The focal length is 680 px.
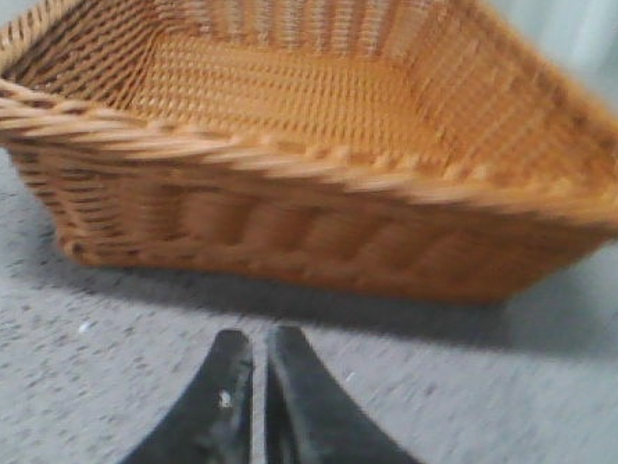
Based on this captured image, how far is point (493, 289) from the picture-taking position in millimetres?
254

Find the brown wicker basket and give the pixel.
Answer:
[299,134]

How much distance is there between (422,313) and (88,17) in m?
0.21

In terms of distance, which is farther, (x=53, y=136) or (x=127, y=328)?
(x=127, y=328)

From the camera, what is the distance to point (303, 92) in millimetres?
409

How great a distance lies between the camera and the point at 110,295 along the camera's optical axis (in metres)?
0.23

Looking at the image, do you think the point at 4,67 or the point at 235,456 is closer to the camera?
the point at 235,456

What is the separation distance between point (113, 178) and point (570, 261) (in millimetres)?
150

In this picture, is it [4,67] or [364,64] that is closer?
[4,67]

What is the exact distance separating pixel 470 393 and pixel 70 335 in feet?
0.42

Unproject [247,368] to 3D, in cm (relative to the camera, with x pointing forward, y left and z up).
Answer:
(9.7, 0.9, -1.9)

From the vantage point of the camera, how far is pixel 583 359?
0.26m

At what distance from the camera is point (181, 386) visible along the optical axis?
0.668 feet

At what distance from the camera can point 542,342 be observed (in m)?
0.26

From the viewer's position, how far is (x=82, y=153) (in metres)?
0.19

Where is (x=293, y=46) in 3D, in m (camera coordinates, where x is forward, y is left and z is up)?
(0.479, 0.011, 0.130)

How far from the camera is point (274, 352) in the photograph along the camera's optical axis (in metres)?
0.10

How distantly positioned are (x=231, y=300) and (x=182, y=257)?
0.02 meters
